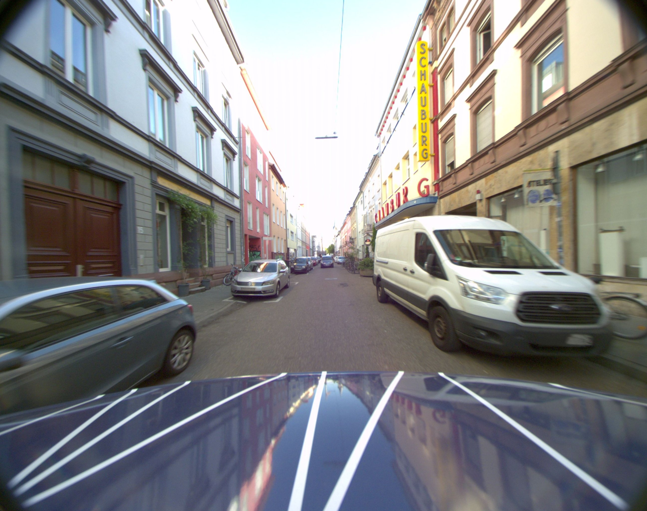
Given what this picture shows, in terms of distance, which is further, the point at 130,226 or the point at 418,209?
the point at 418,209

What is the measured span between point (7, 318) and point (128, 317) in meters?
0.92

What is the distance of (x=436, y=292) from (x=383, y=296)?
3334 millimetres

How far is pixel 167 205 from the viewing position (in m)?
8.53

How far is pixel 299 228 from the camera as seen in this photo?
154ft

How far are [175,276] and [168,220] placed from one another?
2.13 metres

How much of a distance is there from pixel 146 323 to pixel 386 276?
5.44 m

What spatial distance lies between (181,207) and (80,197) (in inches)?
120

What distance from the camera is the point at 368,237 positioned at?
33767mm

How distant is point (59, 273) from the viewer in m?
5.14

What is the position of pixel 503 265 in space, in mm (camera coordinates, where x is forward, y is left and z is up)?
(4695, -3699, -151)

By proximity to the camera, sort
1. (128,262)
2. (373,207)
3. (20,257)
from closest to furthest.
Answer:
1. (20,257)
2. (128,262)
3. (373,207)

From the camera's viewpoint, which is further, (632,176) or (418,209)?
(418,209)

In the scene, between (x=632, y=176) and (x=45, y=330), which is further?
(x=632, y=176)

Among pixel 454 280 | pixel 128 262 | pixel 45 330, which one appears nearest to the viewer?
pixel 45 330

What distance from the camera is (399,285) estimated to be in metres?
5.42

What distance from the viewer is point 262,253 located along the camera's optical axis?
20.6 metres

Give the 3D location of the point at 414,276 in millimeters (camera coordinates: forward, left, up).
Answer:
(4536, -1790, -369)

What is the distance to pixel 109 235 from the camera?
632cm

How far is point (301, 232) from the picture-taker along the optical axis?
50.1 meters

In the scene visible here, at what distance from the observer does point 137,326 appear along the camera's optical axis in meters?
2.57

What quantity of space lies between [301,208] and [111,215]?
48925 millimetres

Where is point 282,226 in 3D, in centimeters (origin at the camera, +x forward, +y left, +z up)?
(2887, 537, 402)
